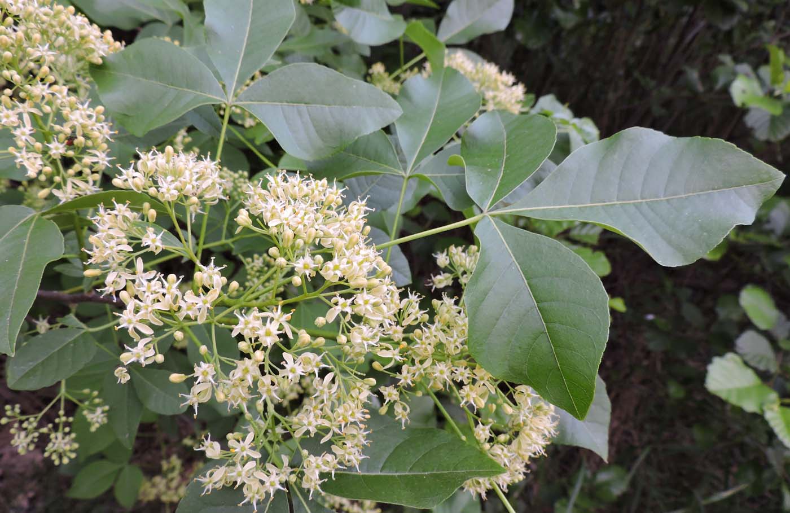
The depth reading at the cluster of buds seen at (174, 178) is 20.8 centimeters.
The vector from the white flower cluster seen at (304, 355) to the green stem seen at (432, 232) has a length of 6.5 centimeters.
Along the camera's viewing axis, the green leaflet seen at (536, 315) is 19.8 centimeters out.
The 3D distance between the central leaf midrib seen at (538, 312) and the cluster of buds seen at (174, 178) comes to 13.4 centimeters.
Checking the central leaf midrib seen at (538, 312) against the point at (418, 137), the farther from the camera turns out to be the point at (418, 137).
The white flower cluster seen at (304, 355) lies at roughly 19.9 centimeters from the camera.
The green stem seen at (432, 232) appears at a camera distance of 22.0 centimeters.
